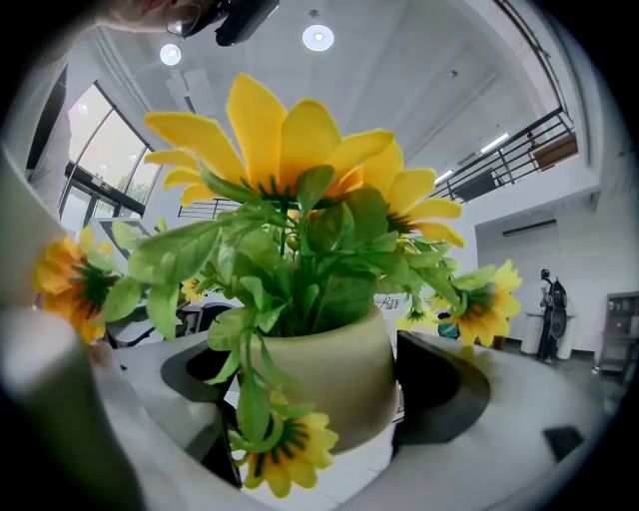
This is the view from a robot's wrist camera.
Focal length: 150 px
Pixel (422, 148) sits 140 inches from the camera.
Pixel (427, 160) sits 152 inches from the camera.
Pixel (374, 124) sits 129 inches from the camera.
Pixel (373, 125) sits 130 inches from the camera.
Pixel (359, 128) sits 136 inches from the camera.
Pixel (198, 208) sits 169 inches from the camera.
